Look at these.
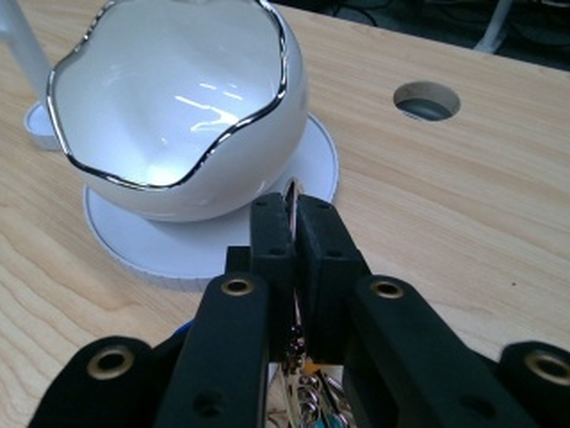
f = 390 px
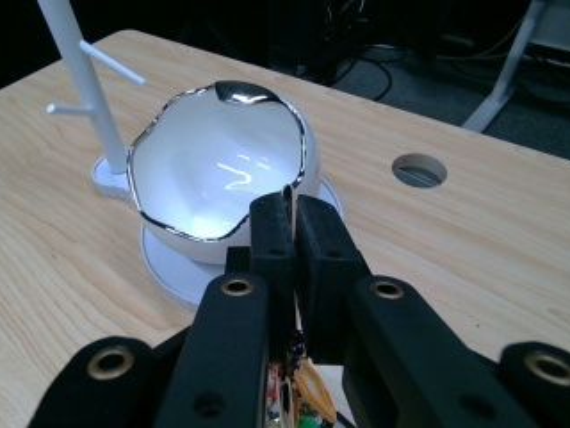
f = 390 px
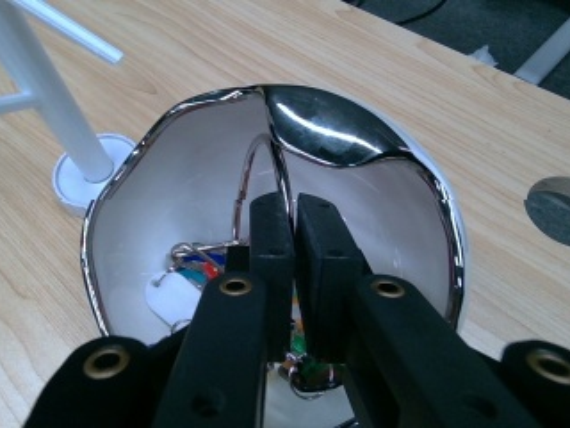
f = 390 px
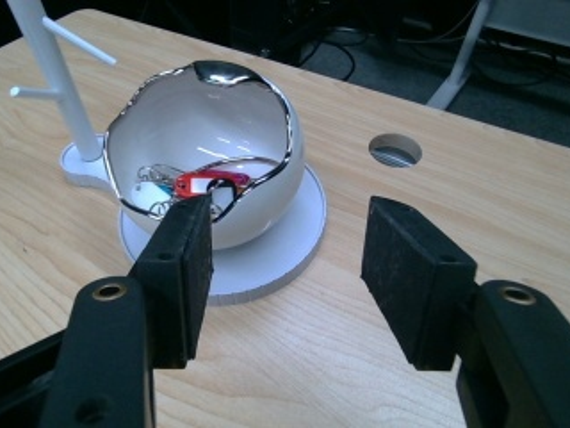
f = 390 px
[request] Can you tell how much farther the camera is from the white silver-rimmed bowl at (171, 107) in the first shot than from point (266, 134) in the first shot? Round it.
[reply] 0.08 metres.
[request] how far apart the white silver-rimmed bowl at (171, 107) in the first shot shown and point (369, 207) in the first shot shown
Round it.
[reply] 0.14 metres.
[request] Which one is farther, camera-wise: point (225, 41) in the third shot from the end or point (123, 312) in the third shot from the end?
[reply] Point (225, 41) in the third shot from the end.
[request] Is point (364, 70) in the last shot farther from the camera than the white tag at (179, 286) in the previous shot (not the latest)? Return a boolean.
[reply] True
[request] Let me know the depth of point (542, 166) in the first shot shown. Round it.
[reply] 0.26 metres.
